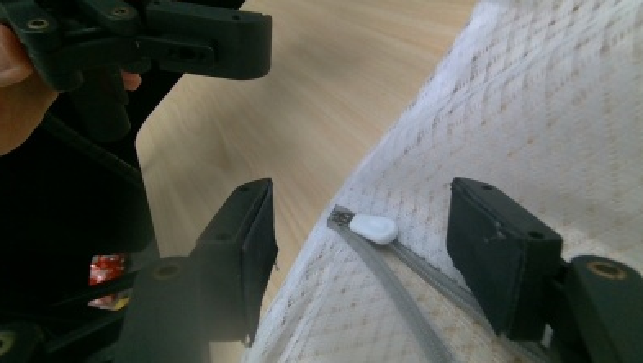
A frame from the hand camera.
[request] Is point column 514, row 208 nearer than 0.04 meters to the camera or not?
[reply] Nope.
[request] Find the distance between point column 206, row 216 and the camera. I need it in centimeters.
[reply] 22.3
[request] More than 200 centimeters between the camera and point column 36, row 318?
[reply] Nope.
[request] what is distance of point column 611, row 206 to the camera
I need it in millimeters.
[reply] 94
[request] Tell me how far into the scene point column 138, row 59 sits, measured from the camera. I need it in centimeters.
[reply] 12.4
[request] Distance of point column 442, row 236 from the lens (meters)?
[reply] 0.127
